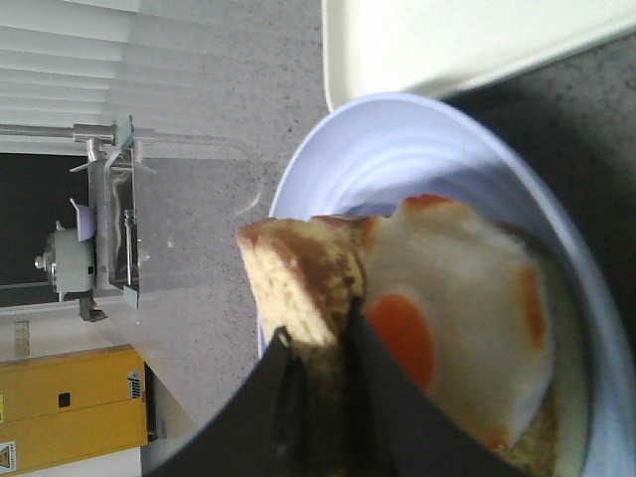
left or right from the jaws to the egg at (457, 328)	right
distance, fingertips to the held bread at (299, 284)	3 centimetres
the egg at (457, 328) vert. offset from the gripper's centerline, wrist cam	1 centimetre up
